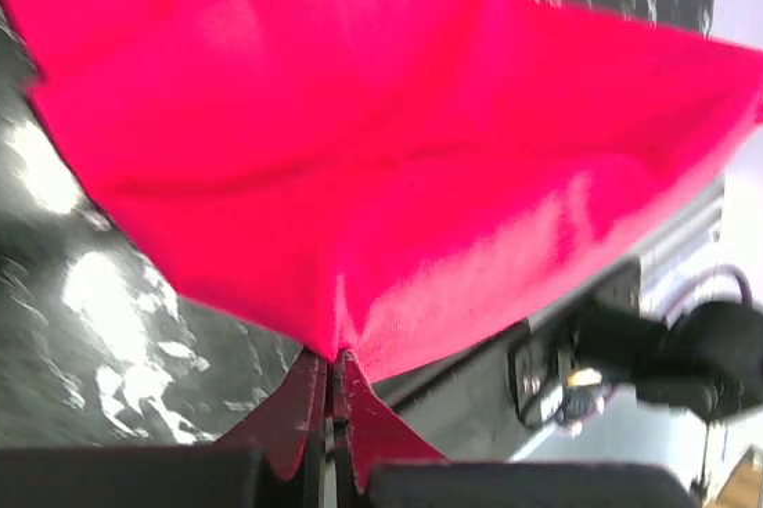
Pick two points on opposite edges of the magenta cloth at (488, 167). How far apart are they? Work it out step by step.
Actual size ≈ 25.9 cm
Opposite edges: (72, 167), (720, 167)
Size in pixels = 720 - 72 = 648 px
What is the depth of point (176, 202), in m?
0.22
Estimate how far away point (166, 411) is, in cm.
26.5
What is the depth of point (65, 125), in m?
0.21
